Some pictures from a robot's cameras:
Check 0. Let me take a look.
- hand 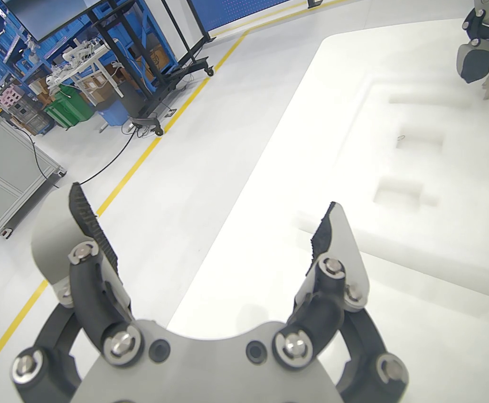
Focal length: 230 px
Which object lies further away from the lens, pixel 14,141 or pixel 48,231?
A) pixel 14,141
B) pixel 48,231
A)
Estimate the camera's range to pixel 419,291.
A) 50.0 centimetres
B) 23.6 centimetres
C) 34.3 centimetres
B)
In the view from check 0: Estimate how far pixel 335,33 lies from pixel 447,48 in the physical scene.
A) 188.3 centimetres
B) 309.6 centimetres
A)
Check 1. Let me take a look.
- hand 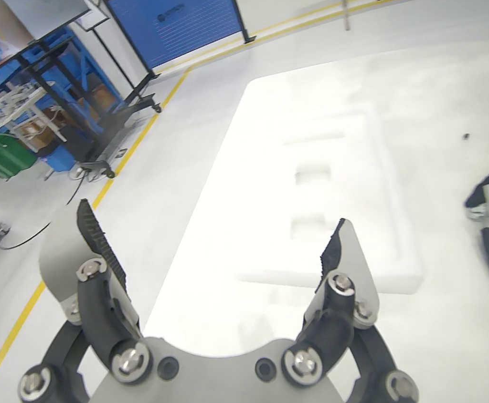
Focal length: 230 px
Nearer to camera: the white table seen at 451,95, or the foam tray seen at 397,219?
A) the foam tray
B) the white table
A)
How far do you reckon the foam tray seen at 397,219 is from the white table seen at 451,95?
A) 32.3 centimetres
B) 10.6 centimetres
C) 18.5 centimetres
A)
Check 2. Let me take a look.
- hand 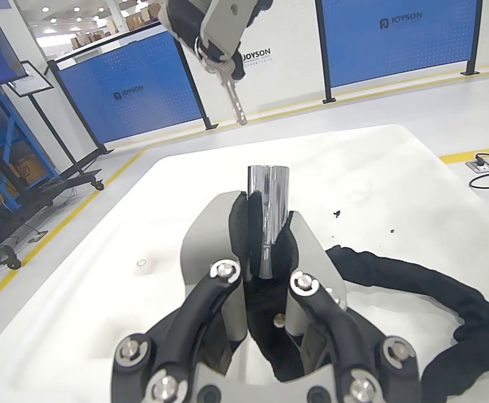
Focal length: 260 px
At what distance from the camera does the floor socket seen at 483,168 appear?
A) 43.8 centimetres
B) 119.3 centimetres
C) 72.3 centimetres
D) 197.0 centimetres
B)
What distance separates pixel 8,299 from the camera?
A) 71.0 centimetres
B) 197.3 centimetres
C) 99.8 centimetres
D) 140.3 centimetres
D)
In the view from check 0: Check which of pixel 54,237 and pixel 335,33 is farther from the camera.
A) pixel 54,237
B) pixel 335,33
B)
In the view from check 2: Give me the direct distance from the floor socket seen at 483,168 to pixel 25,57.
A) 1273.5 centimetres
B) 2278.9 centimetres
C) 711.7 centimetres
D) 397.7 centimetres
D)
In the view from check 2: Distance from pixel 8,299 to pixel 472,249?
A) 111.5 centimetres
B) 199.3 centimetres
B)
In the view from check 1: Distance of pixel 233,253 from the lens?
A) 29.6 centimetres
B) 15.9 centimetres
A)
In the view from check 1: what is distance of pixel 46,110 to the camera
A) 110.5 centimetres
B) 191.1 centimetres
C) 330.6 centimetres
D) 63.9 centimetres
B)
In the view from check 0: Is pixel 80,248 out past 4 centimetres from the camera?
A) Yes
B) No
A)
